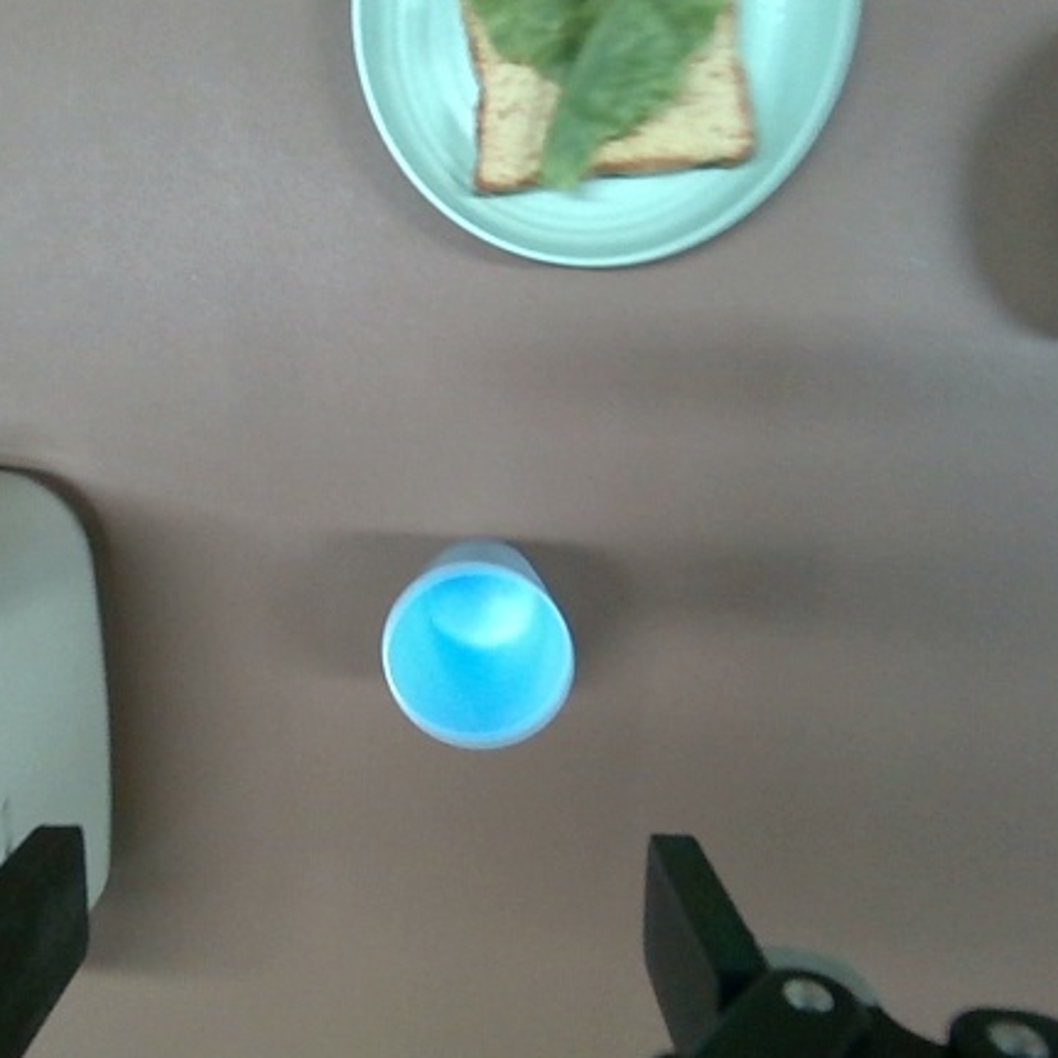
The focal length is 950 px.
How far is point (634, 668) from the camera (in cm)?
47.0
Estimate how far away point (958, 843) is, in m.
0.48
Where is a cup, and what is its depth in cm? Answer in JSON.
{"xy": [477, 644], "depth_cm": 46.6}
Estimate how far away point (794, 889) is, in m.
0.49
